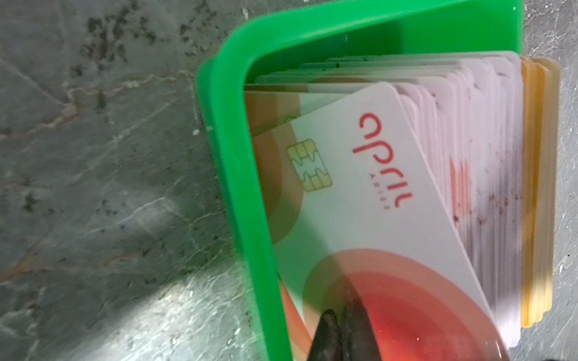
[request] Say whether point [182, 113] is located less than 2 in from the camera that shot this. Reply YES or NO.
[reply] NO.
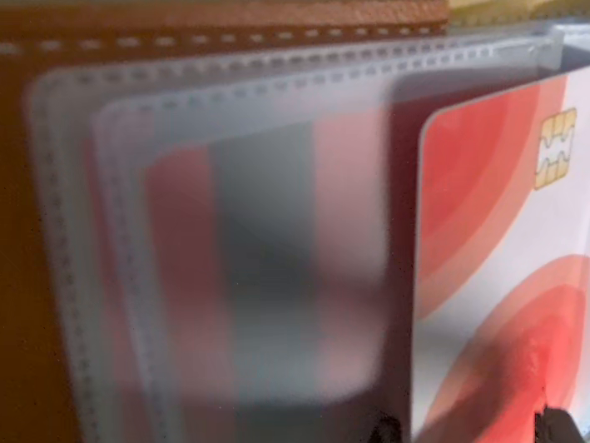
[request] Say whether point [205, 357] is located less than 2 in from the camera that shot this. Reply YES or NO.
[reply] NO.
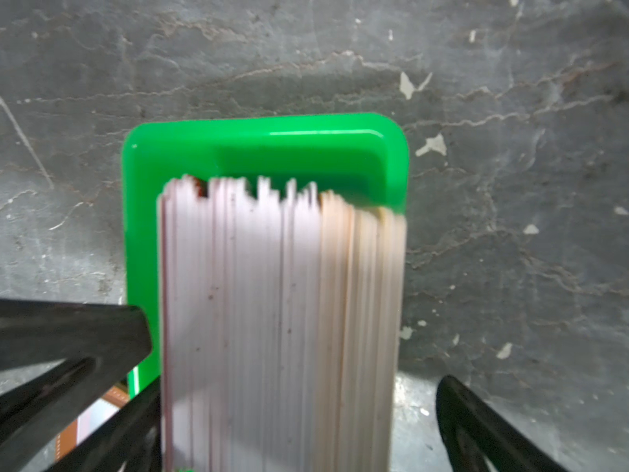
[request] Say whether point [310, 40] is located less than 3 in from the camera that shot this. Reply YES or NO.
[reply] NO.
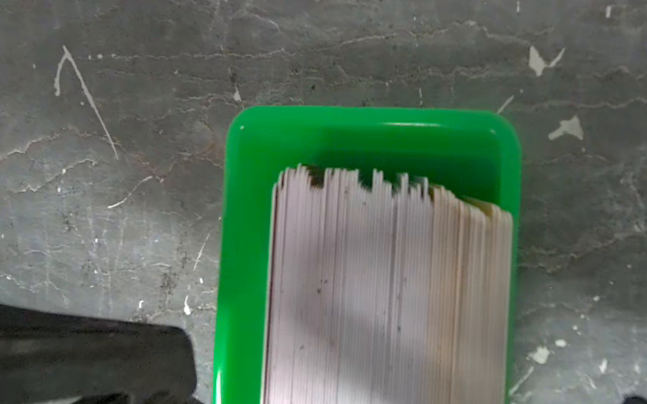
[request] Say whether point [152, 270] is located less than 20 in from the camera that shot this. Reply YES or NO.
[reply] YES.
